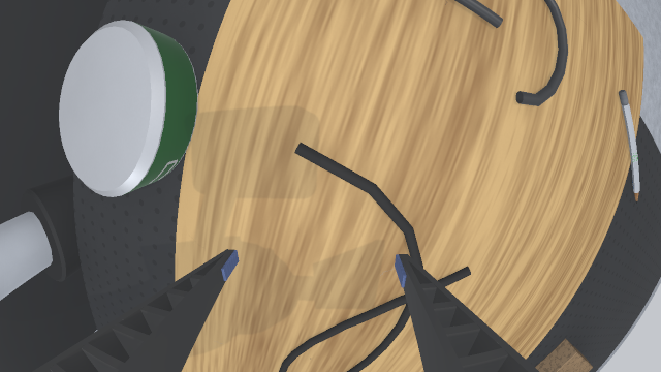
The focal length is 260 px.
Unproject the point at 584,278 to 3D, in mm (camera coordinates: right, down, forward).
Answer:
(214, 78, 135)

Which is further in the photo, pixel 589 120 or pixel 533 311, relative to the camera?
pixel 533 311

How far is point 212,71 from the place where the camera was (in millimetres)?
109

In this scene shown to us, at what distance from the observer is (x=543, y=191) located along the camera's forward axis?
11.8 cm

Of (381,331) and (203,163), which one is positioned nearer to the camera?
(203,163)

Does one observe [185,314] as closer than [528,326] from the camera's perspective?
Yes

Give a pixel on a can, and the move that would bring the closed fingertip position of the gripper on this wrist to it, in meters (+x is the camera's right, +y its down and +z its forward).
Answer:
(127, 107), offset (-0.076, -0.063, -0.027)

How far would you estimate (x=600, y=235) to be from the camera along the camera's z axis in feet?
0.408

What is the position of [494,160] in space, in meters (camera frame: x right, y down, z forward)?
(0.084, -0.013, 0.115)

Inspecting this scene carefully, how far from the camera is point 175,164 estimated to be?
0.373 feet

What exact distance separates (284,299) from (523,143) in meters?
0.160

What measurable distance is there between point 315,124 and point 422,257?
0.088 metres

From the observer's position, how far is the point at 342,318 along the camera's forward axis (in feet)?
0.464

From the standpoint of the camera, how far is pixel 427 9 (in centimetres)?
9.8

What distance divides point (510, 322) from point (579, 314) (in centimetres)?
10.9

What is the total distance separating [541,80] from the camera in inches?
4.04

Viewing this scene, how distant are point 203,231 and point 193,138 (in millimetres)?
51

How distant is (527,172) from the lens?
4.56 inches
